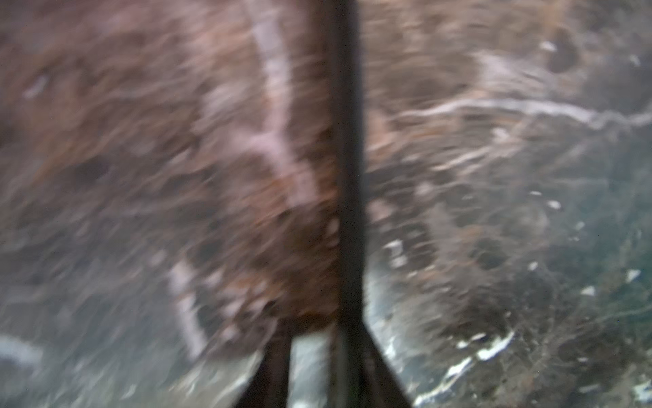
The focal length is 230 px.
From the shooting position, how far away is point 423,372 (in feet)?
0.362

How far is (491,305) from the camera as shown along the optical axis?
11.0 centimetres

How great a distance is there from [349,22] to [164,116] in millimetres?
70

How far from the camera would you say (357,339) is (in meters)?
0.099

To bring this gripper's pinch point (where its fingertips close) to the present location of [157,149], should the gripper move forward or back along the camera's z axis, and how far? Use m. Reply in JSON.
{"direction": "back", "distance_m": 0.018}

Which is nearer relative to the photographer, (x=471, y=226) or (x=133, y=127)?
(x=133, y=127)

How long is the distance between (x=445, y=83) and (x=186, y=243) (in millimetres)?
113

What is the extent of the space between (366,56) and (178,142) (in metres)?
0.072

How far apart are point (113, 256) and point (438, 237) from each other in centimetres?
12.6

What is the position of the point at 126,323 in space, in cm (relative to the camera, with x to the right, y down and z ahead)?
(-7.3, 4.4, 8.6)

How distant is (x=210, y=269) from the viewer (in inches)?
3.42

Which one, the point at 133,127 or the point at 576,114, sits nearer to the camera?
the point at 133,127

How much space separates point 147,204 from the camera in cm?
8.0

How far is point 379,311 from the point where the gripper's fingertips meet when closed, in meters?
0.027

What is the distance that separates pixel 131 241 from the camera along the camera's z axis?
0.081 metres

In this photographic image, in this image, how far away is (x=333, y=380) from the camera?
103mm

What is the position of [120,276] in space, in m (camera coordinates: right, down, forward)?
(-0.072, 0.026, 0.083)

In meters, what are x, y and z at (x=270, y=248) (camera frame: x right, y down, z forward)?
(-0.020, 0.018, 0.089)

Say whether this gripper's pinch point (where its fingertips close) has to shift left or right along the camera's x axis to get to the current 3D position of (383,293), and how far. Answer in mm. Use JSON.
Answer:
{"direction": "right", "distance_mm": 27}

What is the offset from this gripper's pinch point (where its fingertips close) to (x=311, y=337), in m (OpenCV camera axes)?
(-0.004, 0.005, 0.003)

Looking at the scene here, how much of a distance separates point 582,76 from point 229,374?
190 mm

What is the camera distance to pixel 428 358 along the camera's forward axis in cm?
10.9

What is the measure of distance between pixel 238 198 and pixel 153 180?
2.9 cm

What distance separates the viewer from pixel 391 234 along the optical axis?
0.096 meters
